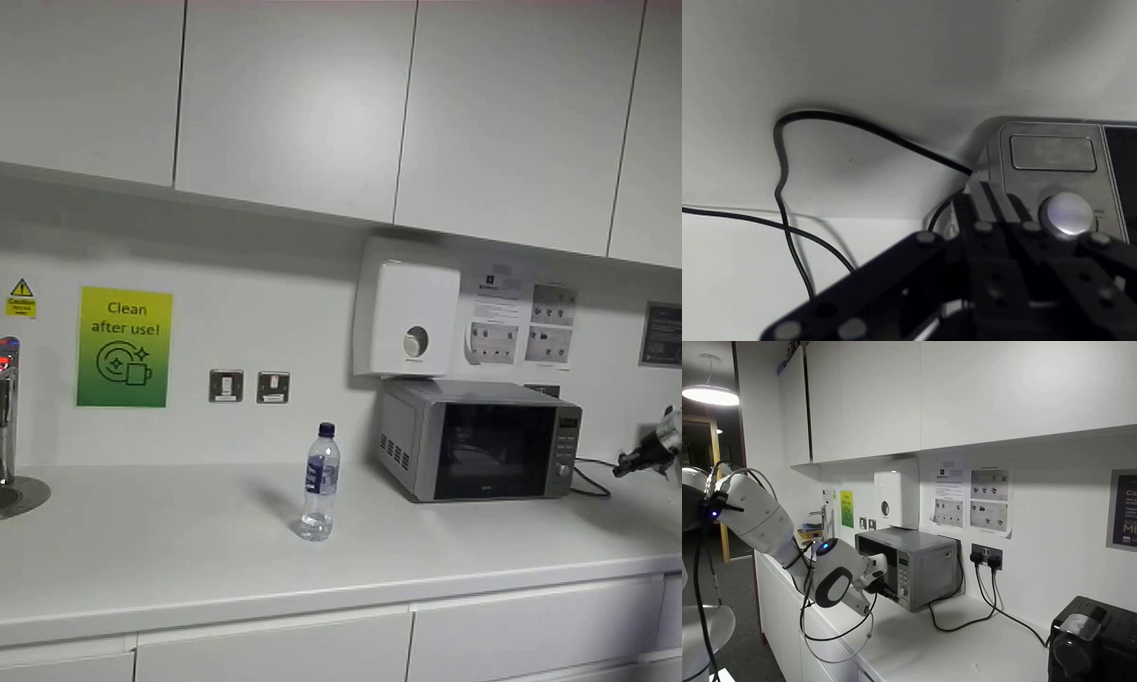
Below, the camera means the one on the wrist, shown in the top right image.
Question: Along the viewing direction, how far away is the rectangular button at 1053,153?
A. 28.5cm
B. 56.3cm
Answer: A.

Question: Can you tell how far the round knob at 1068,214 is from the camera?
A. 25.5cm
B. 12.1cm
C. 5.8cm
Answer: A.

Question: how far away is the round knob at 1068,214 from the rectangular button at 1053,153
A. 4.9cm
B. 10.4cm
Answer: A.

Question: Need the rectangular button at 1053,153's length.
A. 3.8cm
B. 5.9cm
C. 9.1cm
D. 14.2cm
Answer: B.

